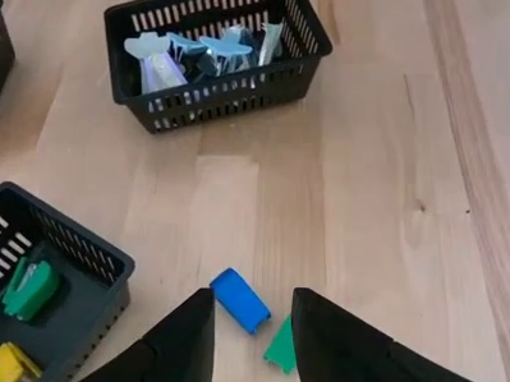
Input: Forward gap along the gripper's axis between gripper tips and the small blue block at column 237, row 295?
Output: Roughly 12.2 cm
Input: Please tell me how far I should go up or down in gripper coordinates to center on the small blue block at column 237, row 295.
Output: Down by 6.3 cm
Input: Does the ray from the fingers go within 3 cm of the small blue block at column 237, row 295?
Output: No
